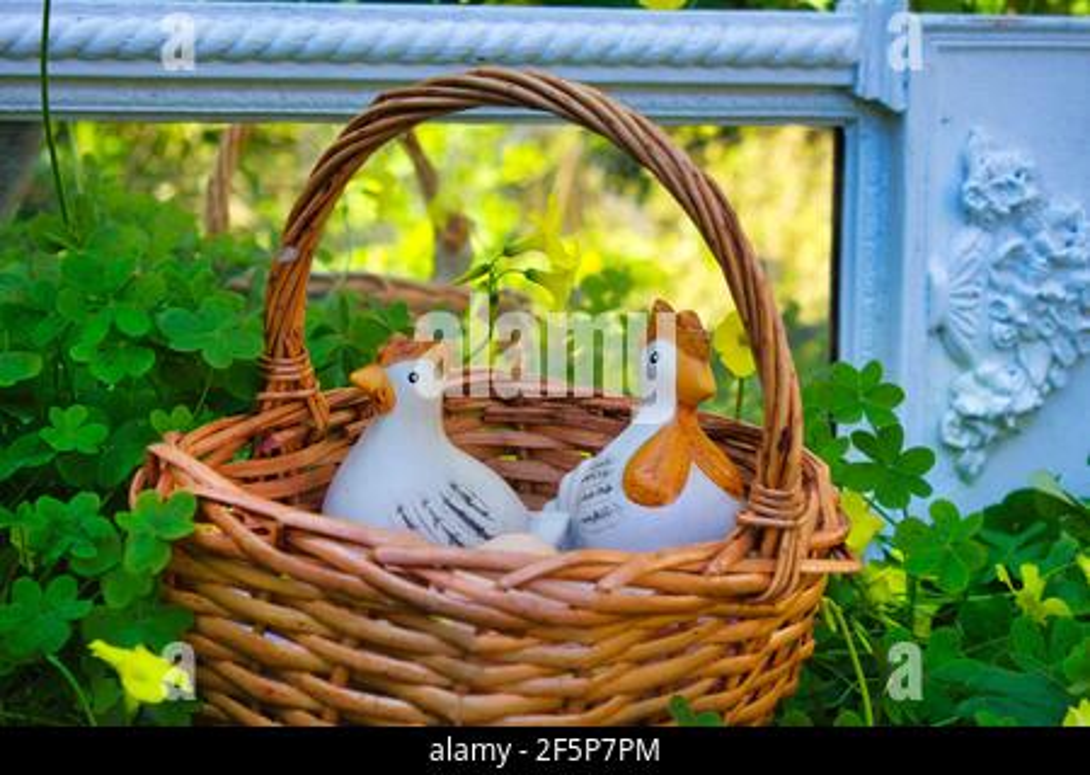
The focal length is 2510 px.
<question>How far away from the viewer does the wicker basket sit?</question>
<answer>32.5 in</answer>
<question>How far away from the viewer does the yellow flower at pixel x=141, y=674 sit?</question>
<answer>33.0 in</answer>
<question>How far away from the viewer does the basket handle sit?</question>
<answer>34.3 in</answer>
